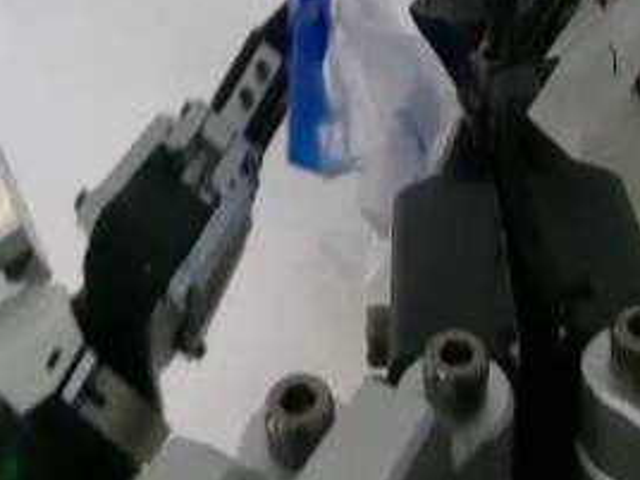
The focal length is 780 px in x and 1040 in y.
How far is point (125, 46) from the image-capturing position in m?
0.584

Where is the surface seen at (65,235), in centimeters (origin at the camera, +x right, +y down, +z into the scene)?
(-23.0, -0.4, 74.3)

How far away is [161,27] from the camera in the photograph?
559mm

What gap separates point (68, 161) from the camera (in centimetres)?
68.4

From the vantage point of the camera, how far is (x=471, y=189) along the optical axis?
12.1cm

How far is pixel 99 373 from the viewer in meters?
0.255

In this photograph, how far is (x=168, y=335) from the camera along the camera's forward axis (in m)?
0.264

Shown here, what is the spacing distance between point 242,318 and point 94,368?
1.474ft

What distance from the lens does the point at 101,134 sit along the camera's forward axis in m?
0.647

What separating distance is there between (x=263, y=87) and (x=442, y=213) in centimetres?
16.5

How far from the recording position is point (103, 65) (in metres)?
0.606

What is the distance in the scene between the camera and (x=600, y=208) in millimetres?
114

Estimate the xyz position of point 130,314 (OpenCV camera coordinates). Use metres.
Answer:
(-0.058, 0.017, 0.253)

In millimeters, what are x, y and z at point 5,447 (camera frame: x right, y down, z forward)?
(-93, 46, 250)
